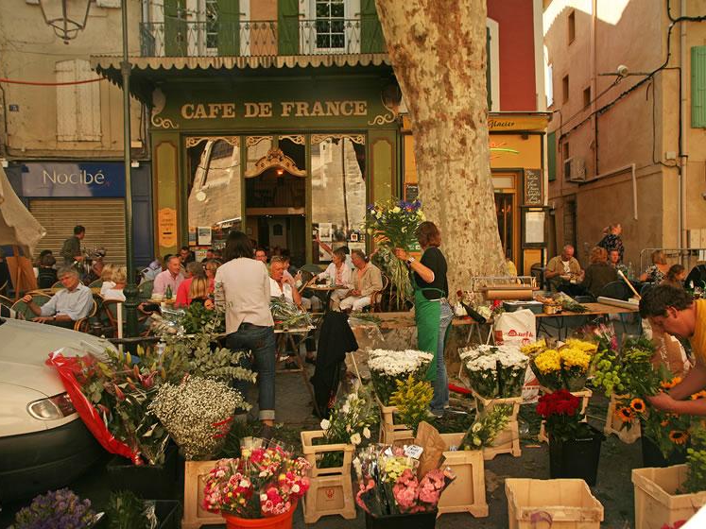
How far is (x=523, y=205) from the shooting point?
13.1 metres

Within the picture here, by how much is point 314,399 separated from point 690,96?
12897 millimetres

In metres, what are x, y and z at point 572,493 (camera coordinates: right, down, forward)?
(1.25, 1.30, 3.24)

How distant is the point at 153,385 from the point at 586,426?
3110 mm

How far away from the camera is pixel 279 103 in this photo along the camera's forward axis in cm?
1305

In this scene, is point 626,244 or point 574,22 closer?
point 626,244

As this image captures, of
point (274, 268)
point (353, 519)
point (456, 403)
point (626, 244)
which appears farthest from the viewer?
point (626, 244)

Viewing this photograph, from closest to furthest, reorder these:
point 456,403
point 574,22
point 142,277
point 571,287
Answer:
point 456,403 → point 571,287 → point 142,277 → point 574,22

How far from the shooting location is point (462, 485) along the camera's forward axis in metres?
3.83

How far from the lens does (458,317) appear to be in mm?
6713

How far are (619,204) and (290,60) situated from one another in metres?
10.4

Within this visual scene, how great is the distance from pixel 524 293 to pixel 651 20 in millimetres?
11271

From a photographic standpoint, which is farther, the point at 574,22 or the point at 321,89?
the point at 574,22

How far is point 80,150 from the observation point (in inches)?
526

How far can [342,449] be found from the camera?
392 centimetres

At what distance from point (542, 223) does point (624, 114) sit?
5449mm

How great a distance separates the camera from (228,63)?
1165 cm

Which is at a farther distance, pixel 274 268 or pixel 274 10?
pixel 274 10

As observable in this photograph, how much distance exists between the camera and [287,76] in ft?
41.3

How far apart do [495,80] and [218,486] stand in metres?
12.2

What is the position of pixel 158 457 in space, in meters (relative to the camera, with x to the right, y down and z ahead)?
(-1.31, 1.30, 3.88)

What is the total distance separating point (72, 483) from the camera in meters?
4.35

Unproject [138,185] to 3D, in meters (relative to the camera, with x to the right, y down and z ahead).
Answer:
(-4.92, -1.81, 13.21)
